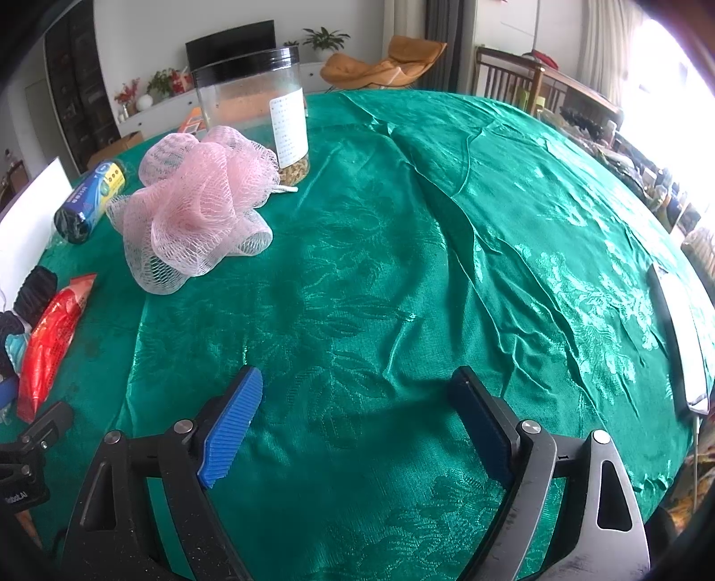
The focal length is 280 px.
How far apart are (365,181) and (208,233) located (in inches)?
5.33

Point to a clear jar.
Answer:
(255,116)

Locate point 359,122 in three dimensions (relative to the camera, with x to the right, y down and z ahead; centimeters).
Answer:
(0.7, -22.4, 30.6)

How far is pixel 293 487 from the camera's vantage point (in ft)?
0.290

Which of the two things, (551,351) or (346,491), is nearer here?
(346,491)

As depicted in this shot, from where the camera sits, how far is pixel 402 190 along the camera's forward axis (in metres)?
0.201

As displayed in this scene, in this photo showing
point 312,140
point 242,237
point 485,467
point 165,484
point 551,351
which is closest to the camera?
point 165,484

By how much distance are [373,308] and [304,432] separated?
6.8cm

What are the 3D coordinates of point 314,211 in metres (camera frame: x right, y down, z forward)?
(-0.028, -0.060, 0.188)

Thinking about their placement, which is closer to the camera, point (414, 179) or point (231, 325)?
point (231, 325)

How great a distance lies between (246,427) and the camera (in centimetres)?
9.0

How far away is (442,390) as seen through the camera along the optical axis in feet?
0.367

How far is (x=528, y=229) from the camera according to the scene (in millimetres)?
179

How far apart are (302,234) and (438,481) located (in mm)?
156

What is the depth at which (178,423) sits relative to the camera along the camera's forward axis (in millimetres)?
68

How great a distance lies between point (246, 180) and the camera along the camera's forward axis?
122 millimetres

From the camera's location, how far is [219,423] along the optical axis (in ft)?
0.238

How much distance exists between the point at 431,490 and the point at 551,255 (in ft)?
0.569
